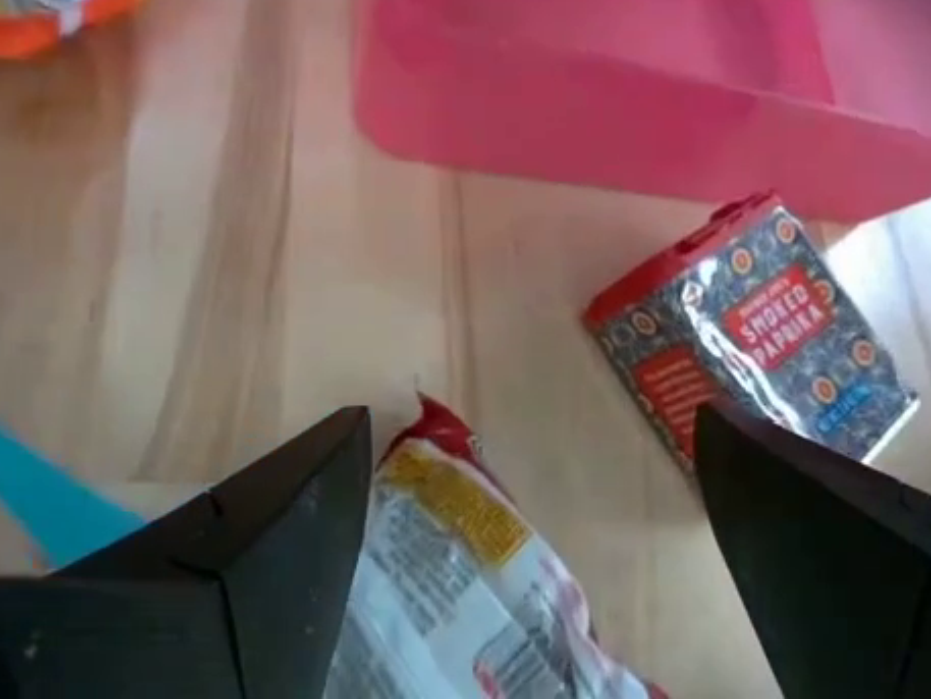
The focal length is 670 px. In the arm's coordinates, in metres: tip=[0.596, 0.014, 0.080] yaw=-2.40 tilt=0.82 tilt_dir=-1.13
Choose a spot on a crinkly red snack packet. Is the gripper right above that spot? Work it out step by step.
Crinkly red snack packet: at (469, 628)
Going straight down, the gripper lands at: (465, 492)
Error right in the picture ≈ 0.000 m
Error up in the picture ≈ -0.028 m
Picture right, in the arm's axes = (cos(yaw), sin(yaw)) = (cos(-2.40), sin(-2.40)) = (-0.737, -0.675)
Picture up, in the arm's axes = (-sin(yaw), cos(yaw)) = (0.675, -0.737)
Move = error right * picture right + error up * picture up = 0.000 * (-0.737, -0.675) + (-0.028) * (0.675, -0.737) = (-0.019, 0.021) m
New position = tip + move = (0.596, 0.014) + (-0.019, 0.021) = (0.577, 0.035) m
Distance to move = sqrt((-0.019)^2 + 0.021^2) = 0.028 m
Lined up (within 0.02 m)? 0.028 >= 0.02, so no
